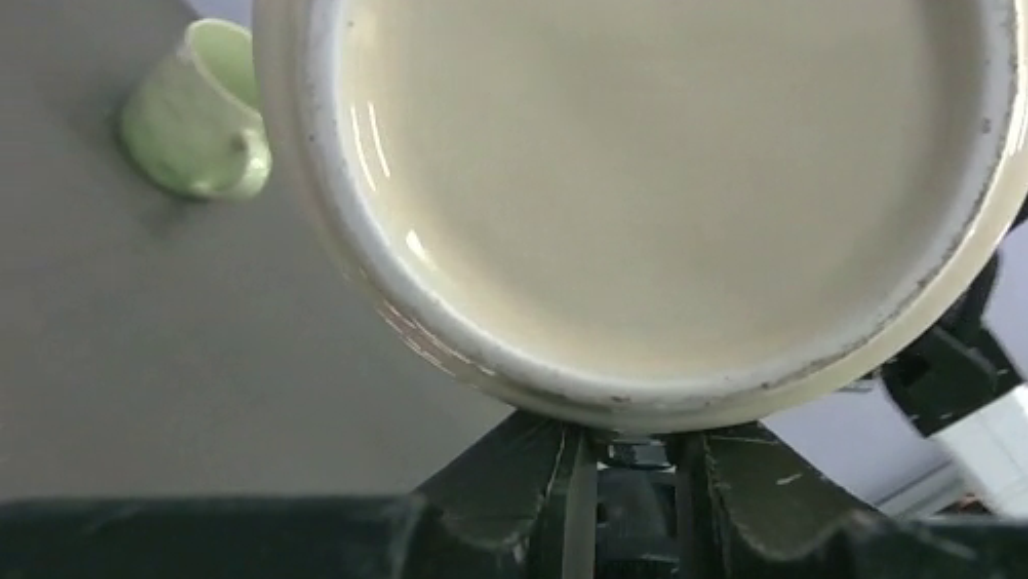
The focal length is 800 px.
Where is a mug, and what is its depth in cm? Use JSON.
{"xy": [191, 122], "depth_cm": 48.7}
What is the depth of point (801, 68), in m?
0.079
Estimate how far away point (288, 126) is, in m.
0.083
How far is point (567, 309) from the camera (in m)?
0.089
